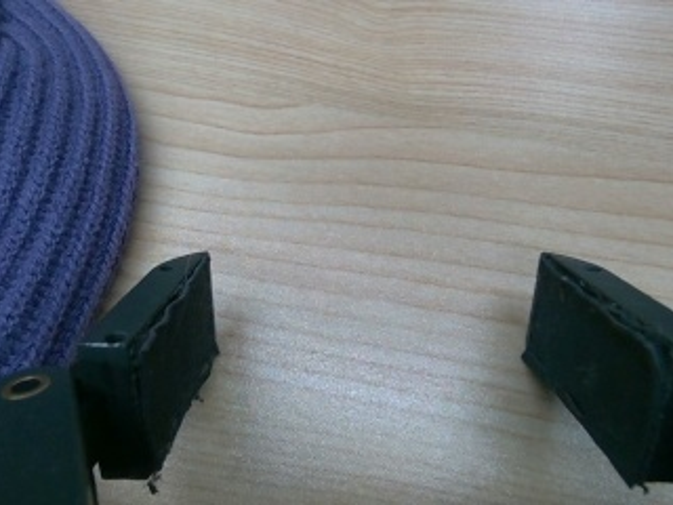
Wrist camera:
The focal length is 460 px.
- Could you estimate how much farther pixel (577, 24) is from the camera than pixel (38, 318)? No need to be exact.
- From the viewpoint, pixel (577, 24) is farther than pixel (38, 318) by approximately 5cm.
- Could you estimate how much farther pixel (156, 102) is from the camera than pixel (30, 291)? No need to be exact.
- From the viewpoint, pixel (156, 102) is farther than pixel (30, 291) by approximately 3cm.
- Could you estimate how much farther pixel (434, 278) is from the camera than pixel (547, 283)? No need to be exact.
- From the viewpoint, pixel (434, 278) is farther than pixel (547, 283) by approximately 3cm.
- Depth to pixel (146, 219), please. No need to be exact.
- The estimated depth of pixel (146, 219) from the camera is 12cm.
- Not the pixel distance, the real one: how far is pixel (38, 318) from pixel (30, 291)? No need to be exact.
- The direct distance between pixel (38, 318) and pixel (30, 291) works out to 1cm.
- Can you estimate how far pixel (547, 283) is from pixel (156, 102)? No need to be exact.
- The actual distance between pixel (156, 102) and pixel (547, 283) is close to 12cm.
